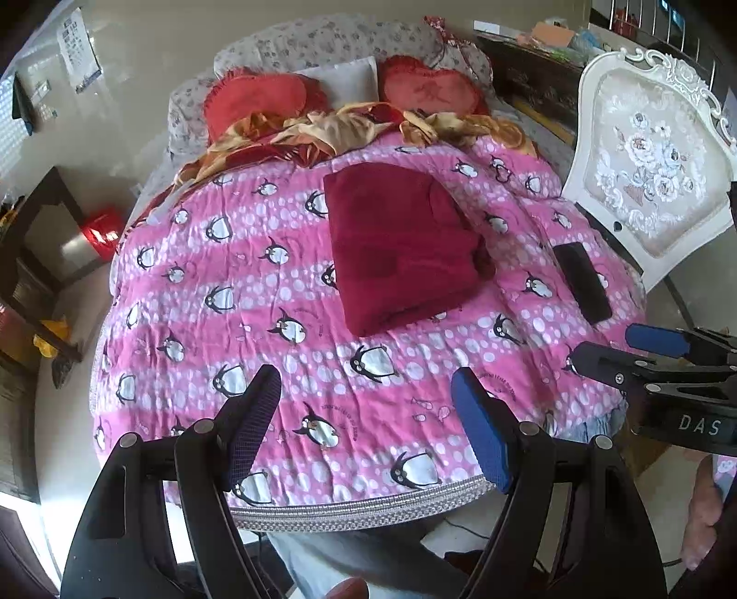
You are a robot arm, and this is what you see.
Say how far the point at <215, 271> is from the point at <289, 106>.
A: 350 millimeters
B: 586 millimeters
B

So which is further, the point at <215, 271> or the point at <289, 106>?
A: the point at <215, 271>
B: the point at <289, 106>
B

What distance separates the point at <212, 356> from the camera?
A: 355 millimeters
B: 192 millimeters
A

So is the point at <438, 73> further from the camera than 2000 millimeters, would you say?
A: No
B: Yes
A

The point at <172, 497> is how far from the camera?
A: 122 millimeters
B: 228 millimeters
B

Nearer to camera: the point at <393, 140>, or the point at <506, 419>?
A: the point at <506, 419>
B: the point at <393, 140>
A

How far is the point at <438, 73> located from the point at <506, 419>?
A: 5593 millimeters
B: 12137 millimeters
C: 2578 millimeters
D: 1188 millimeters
D

